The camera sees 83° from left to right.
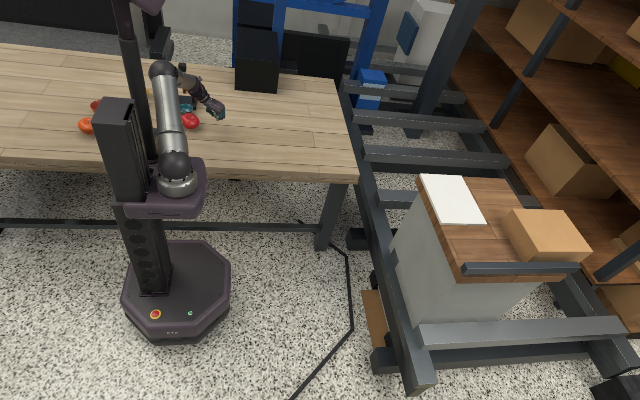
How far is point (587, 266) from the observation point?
2276mm

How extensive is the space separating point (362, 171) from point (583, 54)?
232.3cm

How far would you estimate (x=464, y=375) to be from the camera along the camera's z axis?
2054 mm

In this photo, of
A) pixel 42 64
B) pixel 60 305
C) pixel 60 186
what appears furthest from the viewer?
pixel 60 186

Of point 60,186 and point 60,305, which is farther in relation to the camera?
point 60,186

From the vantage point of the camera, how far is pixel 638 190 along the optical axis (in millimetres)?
2045

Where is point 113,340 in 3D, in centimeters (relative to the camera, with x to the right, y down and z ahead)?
(-104.1, 70.8, 183.9)

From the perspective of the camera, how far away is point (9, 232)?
2.123m

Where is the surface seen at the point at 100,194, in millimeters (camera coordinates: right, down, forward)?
(-1457, -36, 2421)

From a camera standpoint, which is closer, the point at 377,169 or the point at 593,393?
the point at 593,393

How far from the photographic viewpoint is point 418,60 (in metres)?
3.691

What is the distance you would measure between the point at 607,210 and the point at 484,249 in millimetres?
1896

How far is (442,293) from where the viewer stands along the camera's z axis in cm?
156.4

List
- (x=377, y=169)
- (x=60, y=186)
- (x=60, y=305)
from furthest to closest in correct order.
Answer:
1. (x=377, y=169)
2. (x=60, y=186)
3. (x=60, y=305)

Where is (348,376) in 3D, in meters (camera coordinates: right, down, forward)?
(0.151, 0.935, 1.934)

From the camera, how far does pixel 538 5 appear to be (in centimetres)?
308.1

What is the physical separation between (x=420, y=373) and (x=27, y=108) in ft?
7.427

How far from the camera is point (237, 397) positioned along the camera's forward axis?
1771 millimetres

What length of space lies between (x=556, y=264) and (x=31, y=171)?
3065 mm

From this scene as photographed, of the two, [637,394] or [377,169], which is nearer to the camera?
[637,394]

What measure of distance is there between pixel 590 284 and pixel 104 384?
2753 mm

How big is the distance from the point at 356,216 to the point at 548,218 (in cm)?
136.0

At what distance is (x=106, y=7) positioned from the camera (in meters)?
2.627
